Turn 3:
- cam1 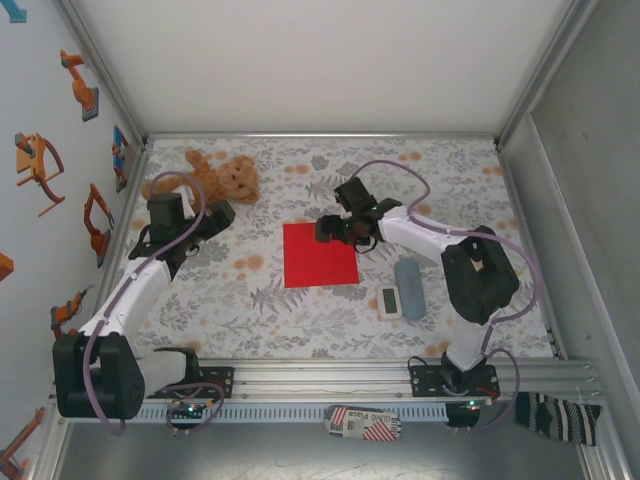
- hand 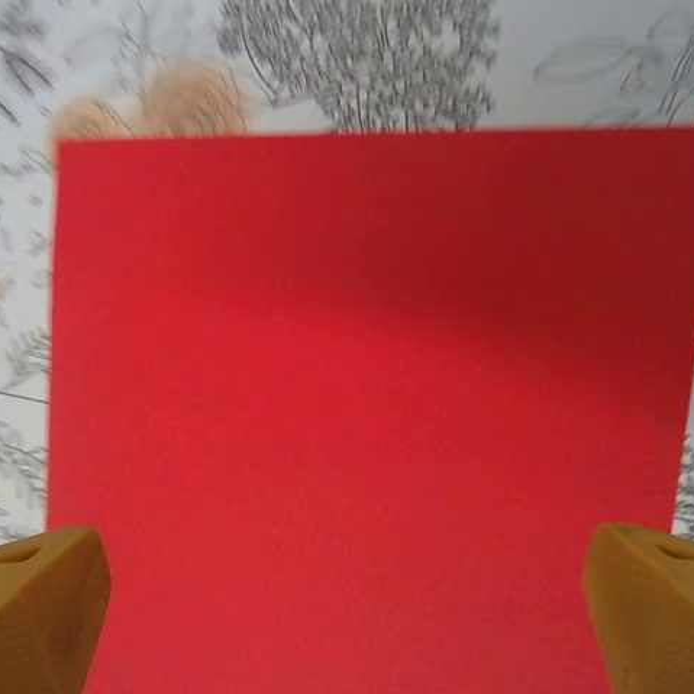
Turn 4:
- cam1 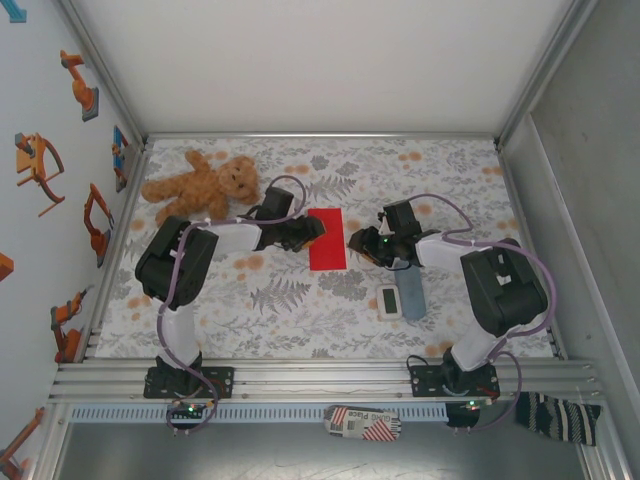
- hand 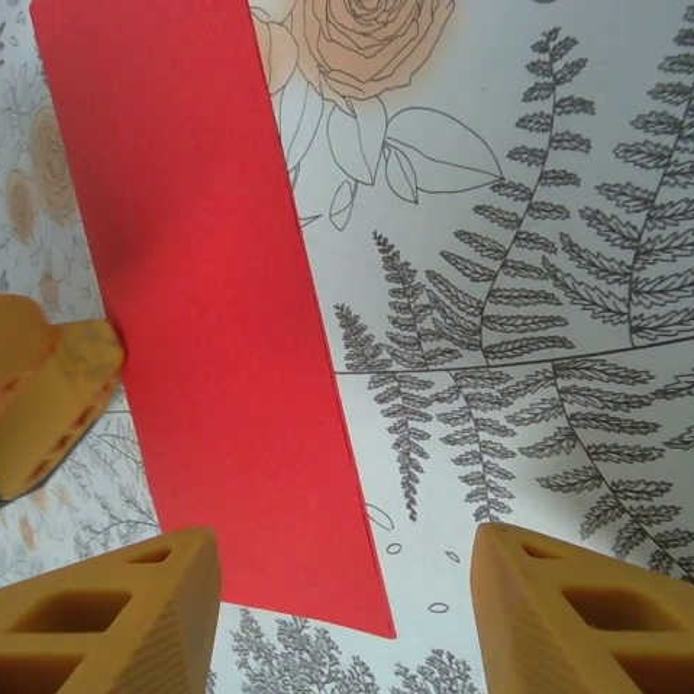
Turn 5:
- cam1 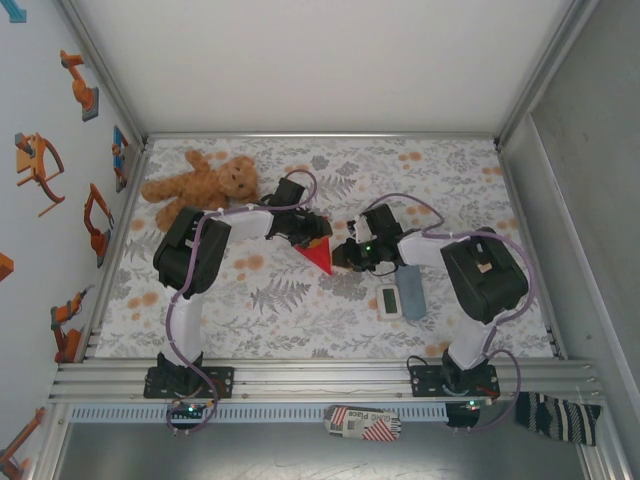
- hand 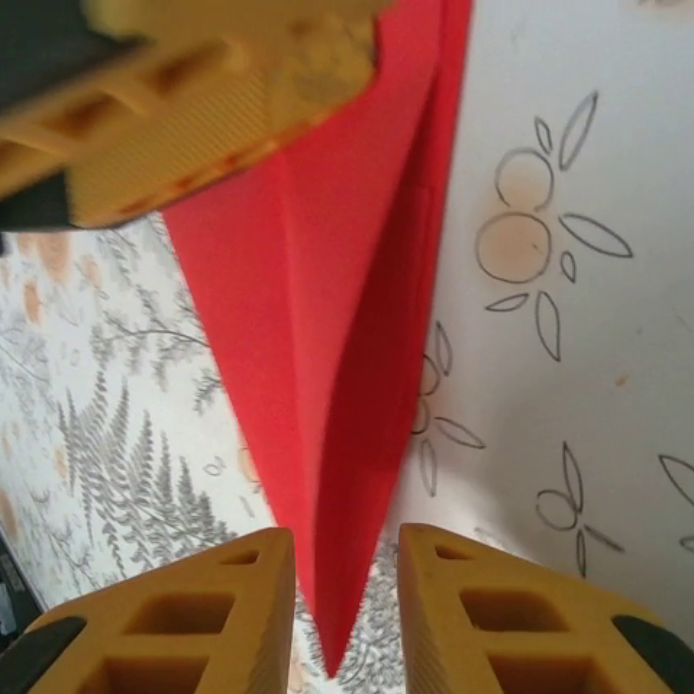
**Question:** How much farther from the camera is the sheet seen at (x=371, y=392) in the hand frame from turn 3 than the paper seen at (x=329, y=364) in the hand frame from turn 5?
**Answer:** 4.2 centimeters

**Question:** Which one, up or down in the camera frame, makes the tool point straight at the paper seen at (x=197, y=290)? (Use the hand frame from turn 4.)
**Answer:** up

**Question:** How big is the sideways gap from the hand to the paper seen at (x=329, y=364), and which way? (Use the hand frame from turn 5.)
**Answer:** left by 0.3 centimeters

